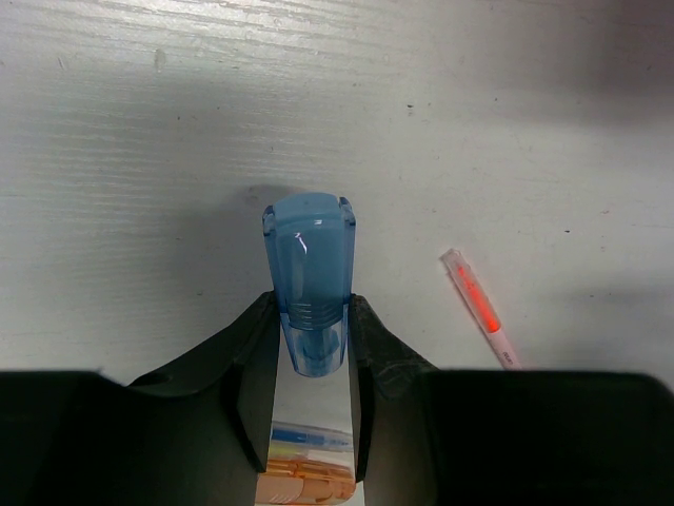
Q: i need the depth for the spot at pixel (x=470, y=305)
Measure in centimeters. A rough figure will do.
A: Close to 21 cm.
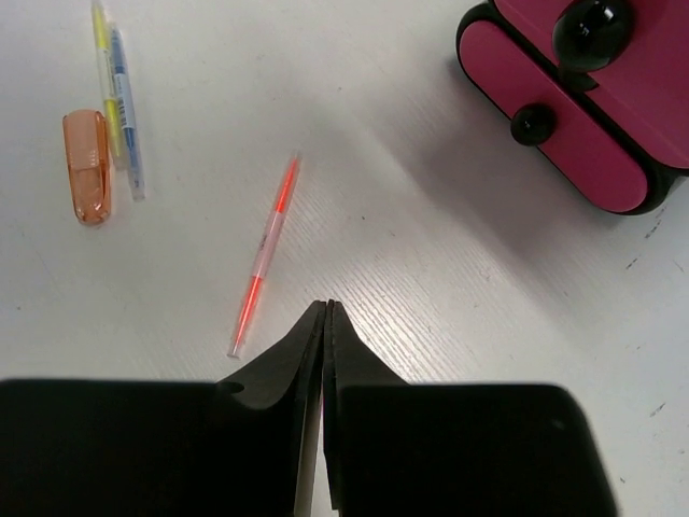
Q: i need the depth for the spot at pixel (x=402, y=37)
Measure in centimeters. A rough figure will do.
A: Close to 36 cm.
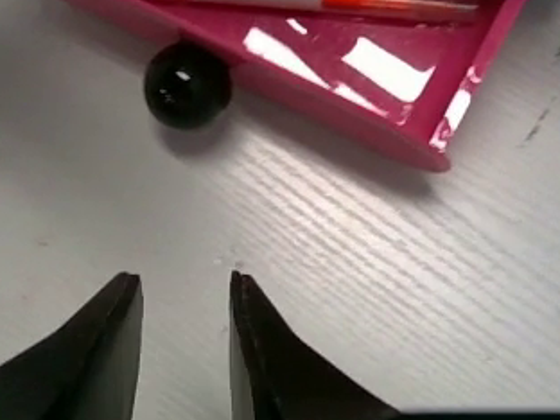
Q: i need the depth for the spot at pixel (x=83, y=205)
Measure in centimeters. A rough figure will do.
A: Close to 26 cm.
